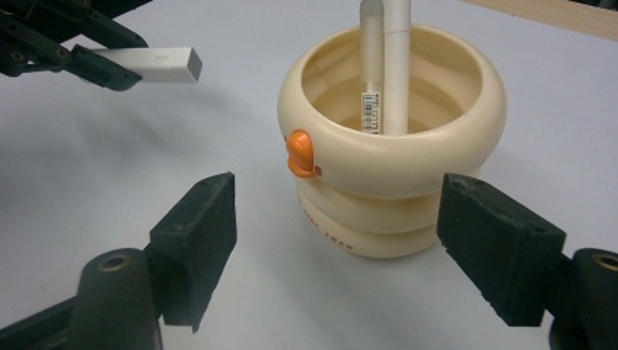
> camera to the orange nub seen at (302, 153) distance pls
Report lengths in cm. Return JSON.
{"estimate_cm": 12.9}
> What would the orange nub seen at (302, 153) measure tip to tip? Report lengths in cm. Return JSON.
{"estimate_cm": 2.0}
